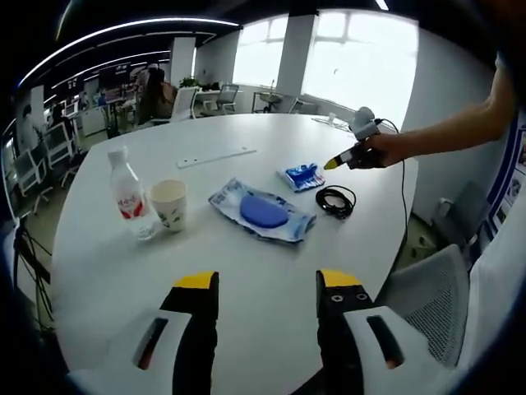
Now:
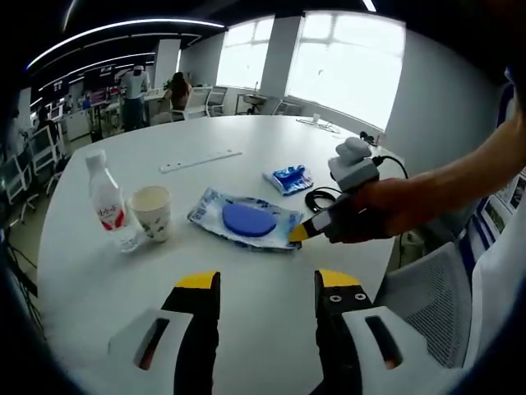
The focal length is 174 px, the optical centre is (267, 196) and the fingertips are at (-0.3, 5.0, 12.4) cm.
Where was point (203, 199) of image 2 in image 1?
[218, 192]
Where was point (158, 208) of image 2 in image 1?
[175, 200]
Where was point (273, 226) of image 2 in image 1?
[285, 220]
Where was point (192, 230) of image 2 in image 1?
[206, 223]
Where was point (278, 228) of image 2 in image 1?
[287, 223]
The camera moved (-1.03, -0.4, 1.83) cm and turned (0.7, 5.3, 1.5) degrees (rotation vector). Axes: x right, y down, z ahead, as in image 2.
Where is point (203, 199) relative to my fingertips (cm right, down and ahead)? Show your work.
Same point in image 1: (218, 192)
Lens distortion: small
Corrected for the turn = (218, 192) rotated by (-0.7, -5.3, -1.5) degrees = (200, 196)
Parallax in x = 200 - 203 = -3 px, too small to triangulate
Depth by eye ≈ 33.9 cm
Right of the camera ≈ -13.2 cm
Down from the camera ≈ 0.6 cm
Offset = (right, down, depth) - fingertips = (-13.2, 0.6, 33.9) - (-0.3, 5.0, 12.4) = (-12.9, -4.4, 21.5) cm
Would closing now pinch that exact spot? no
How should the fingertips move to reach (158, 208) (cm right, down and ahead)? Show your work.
Same point in image 1: (175, 200)
Lens distortion: too large to triangulate
Depth by eye ≈ 21.5 cm
Right of the camera ≈ -15.8 cm
Down from the camera ≈ 1.7 cm
Offset = (right, down, depth) - fingertips = (-15.8, 1.7, 21.5) - (-0.3, 5.0, 12.4) = (-15.5, -3.3, 9.1) cm
Would closing now pinch that exact spot? no
